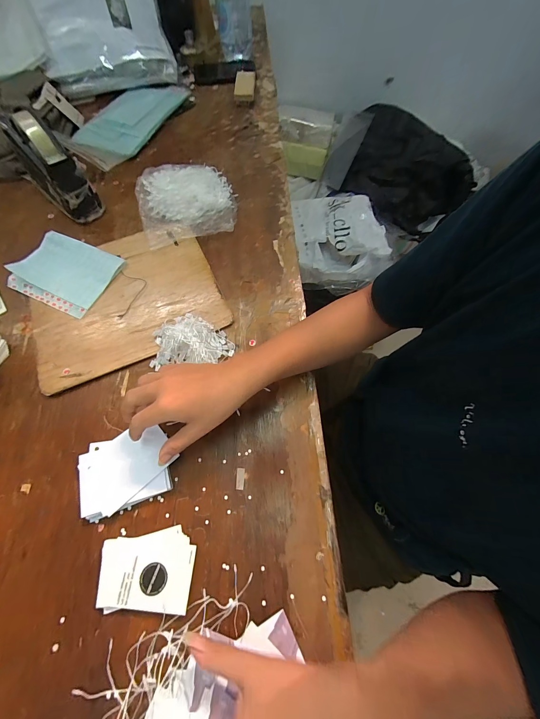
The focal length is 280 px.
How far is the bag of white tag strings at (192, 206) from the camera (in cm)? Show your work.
Opposite edges: (137, 204), (237, 204)
Real size ~ 18.5 cm
Size in the image = 237 - 137 = 100 px
Depth = focal length * real size / size in the image = 280 * 18.5 / 100 = 51.8 cm
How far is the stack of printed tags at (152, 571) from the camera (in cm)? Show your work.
Opposite edges: (99, 571), (193, 571)
Real size ~ 10.4 cm
Size in the image = 193 - 99 = 94 px
Depth = focal length * real size / size in the image = 280 * 10.4 / 94 = 31.0 cm
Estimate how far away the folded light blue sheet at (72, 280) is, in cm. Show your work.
Opposite edges: (6, 264), (93, 304)
Real size ~ 16.1 cm
Size in the image = sqrt((93 - 6)**2 + (304 - 264)**2) = 96 px
Depth = focal length * real size / size in the image = 280 * 16.1 / 96 = 47.0 cm
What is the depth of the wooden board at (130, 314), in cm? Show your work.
Opposite edges: (33, 338), (210, 268)
Real size ~ 30.8 cm
Size in the image = sqrt((210 - 33)**2 + (338 - 268)**2) = 190 px
Depth = focal length * real size / size in the image = 280 * 30.8 / 190 = 45.4 cm
